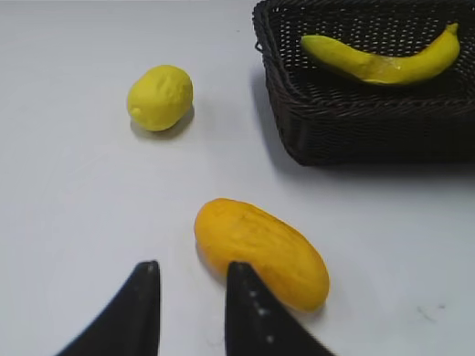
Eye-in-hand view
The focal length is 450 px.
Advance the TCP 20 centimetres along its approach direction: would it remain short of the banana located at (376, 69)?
yes

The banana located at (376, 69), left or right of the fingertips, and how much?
right by 19.0 centimetres

